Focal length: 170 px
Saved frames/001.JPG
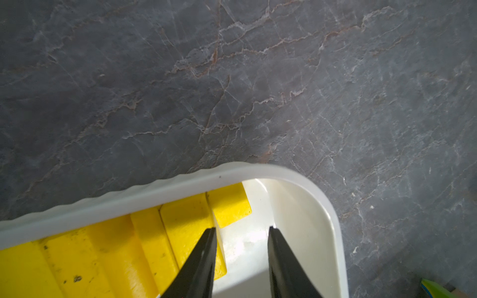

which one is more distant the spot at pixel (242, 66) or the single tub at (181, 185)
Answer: The spot at pixel (242, 66) is deeper.
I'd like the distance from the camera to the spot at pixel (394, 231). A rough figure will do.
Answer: About 0.19 m.
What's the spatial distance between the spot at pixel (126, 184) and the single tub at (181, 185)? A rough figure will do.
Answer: Approximately 0.08 m.
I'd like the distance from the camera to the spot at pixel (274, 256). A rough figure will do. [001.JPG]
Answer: It's 0.08 m away.
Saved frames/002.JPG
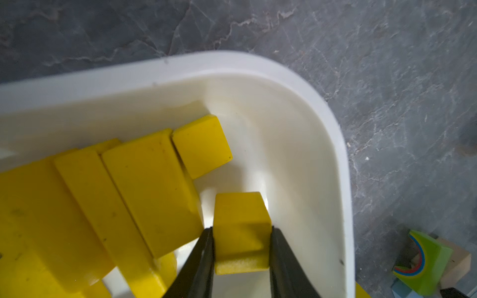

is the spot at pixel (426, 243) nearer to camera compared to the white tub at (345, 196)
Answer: Nope.
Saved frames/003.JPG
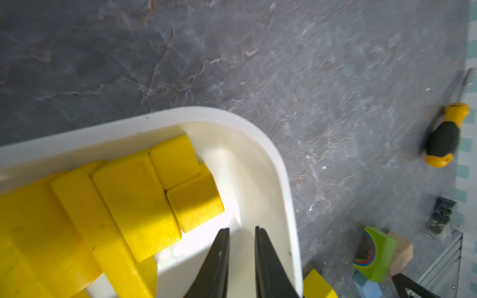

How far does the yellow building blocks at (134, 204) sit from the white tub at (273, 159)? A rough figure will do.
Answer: About 0.08 m apart.
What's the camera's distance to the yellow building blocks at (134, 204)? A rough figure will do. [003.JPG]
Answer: The depth is 0.10 m.
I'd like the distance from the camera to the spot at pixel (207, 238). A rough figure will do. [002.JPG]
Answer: The camera is 0.08 m from the spot at pixel (207, 238).
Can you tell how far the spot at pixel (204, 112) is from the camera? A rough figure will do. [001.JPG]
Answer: Looks like 0.13 m.
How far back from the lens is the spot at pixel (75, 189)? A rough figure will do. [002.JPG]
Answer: About 0.07 m from the camera.
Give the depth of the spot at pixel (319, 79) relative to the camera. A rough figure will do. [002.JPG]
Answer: 0.13 m from the camera.
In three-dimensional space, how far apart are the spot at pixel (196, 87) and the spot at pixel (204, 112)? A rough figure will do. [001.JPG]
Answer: It comes to 0.02 m.
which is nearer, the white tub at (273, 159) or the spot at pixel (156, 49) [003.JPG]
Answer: The white tub at (273, 159) is in front.
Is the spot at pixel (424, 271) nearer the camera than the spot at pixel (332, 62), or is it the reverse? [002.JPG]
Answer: It looks like the spot at pixel (332, 62) is nearer.
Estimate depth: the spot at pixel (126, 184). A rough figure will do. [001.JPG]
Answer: Looks like 0.12 m.
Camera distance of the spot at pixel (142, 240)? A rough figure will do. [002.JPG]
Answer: Maybe 0.08 m.
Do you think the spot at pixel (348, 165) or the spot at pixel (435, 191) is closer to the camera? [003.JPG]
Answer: The closer one is the spot at pixel (348, 165).
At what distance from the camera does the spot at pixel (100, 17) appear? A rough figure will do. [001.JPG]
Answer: It's about 0.11 m away.
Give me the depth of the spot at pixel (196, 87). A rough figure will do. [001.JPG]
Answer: I'd say 0.13 m.
